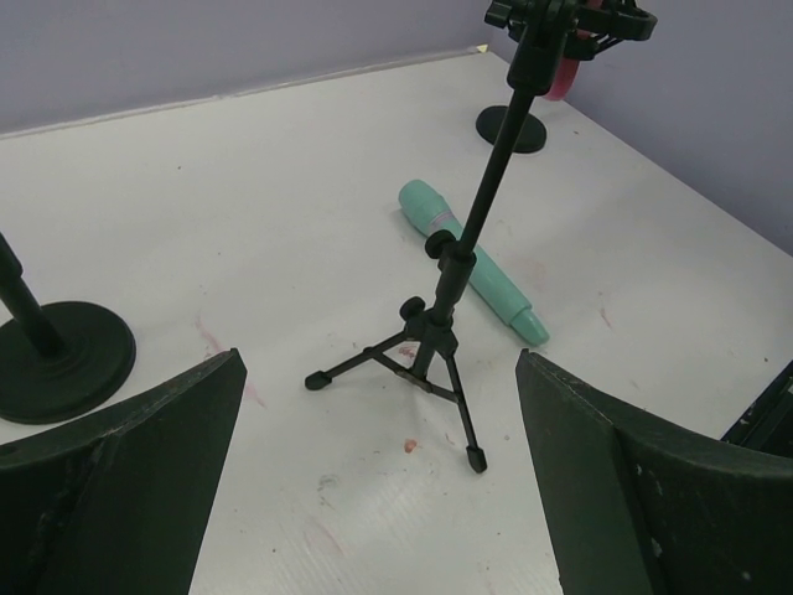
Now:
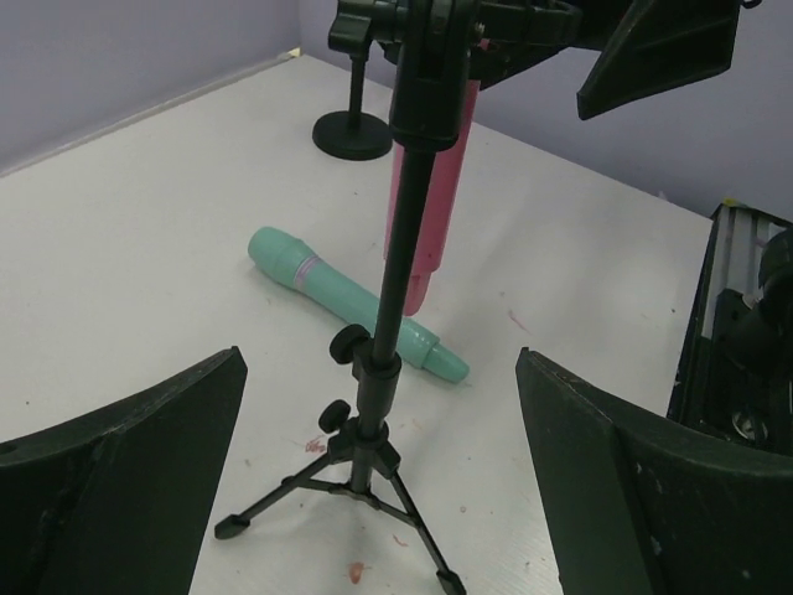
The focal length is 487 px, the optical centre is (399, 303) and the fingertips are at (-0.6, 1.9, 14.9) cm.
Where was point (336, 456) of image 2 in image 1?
[409, 334]
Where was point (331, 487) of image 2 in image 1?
[397, 368]
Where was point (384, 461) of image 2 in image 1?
[445, 344]
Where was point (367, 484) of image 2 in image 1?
[425, 372]
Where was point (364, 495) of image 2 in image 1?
[421, 380]
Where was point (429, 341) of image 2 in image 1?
[522, 305]
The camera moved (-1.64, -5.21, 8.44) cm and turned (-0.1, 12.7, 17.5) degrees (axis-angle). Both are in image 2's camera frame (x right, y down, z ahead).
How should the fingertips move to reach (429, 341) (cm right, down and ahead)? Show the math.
In image 1: (522, 305)
Lens distortion: small
Corrected for the turn = (522, 305) rotated by (0.1, -12.7, -17.5) degrees = (408, 284)
Disparity in y = 284 − 341 = -57 px
Pixels from centre = 284 − 303 = -19 px
Depth = (focal length × move down − pixels from centre × move ahead) / disparity = (487 × (-5.21) − (-19) × 8.44) / (-57) = (-2537.27 − (-160.36)) / (-57) = -2376.91 / (-57) = 41.7 cm
Right of the camera = (x − centre x) × depth / focal length = (429 − 399) × 41.7 / 487 = 2.6 cm
Down from the camera = (y − centre y) × depth / focal length = (341 − 303) × 41.7 / 487 = 3.3 cm
Offset = (right, down, depth) − fingertips = (2.6, 3.3, 41.7) − (-0.6, 1.9, 14.9) = (3.2, 1.4, 26.8) cm
Between the fingers? no
